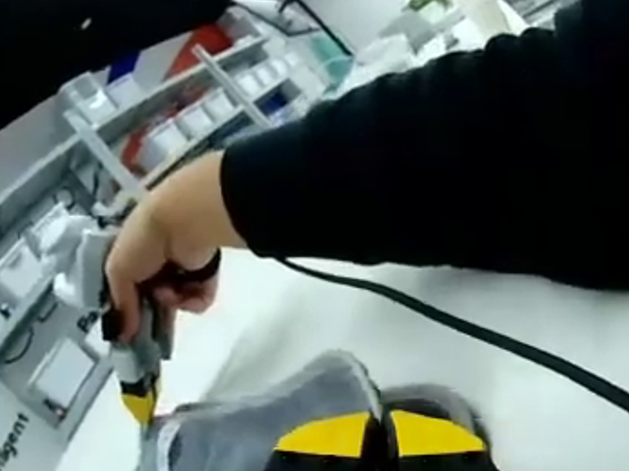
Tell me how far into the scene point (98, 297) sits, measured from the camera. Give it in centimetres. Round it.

28 centimetres

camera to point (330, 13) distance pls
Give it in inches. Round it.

197 inches

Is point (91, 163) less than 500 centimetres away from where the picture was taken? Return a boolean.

True

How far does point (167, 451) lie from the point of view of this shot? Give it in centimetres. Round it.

25 centimetres

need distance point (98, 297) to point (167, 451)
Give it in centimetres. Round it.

13 centimetres

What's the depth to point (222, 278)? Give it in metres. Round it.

0.71 metres

